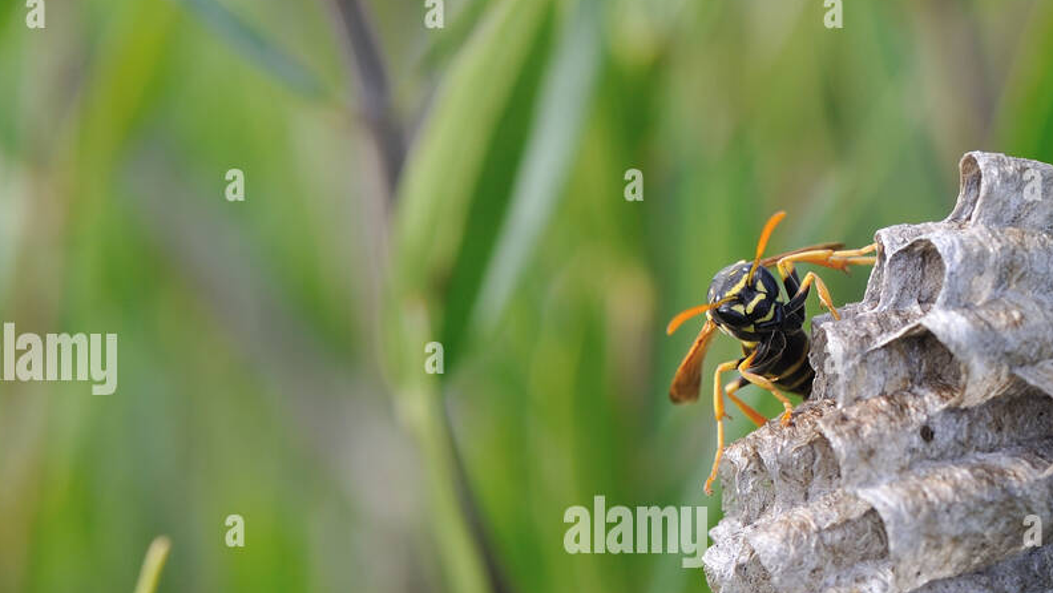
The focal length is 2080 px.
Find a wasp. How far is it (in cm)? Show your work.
Location: (758, 329)
Edges: (703, 492), (810, 246)
Span in pixels = sqrt((810 - 703)^2 + (492 - 246)^2) = 268 px
True span ≈ 1.1 cm
Distance = focal length * true span / span in pixels = 2080 * 1.1 / 268 = 8.5 cm
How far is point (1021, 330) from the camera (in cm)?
7.2
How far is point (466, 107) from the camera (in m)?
0.10
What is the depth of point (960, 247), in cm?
7.4
